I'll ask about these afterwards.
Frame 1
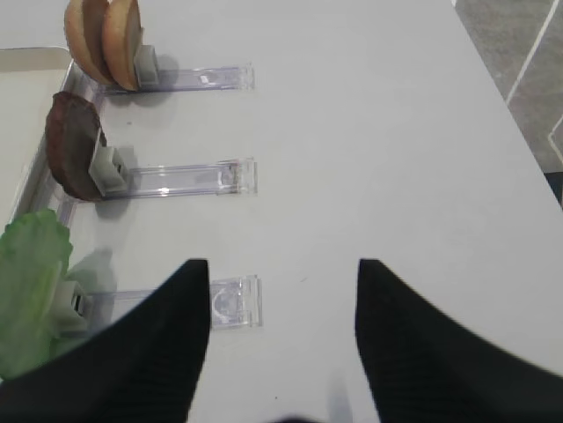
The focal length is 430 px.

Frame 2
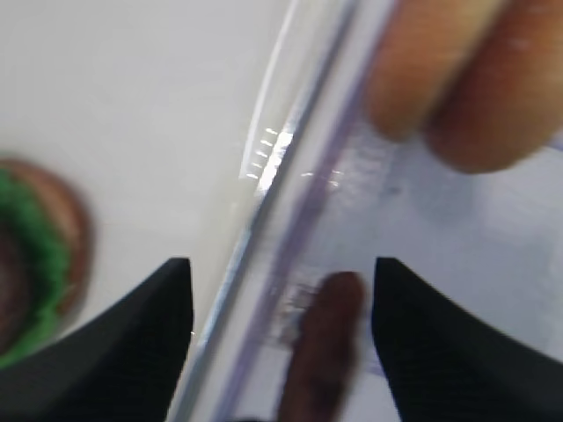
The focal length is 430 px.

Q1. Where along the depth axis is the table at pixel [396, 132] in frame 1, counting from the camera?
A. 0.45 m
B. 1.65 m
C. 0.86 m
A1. A

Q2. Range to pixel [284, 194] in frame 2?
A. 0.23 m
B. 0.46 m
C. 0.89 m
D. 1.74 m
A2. A

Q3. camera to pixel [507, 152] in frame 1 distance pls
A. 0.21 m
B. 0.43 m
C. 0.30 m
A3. B

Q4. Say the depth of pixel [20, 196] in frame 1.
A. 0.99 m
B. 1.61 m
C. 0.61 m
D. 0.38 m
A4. D

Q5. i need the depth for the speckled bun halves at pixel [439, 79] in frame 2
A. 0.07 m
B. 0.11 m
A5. B

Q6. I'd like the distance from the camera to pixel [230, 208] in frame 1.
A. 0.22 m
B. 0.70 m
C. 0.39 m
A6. C

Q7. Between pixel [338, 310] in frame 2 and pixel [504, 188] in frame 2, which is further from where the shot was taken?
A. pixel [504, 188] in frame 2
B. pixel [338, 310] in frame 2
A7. A

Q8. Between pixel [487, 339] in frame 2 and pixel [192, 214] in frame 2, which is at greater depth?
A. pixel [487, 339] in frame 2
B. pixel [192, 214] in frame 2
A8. B

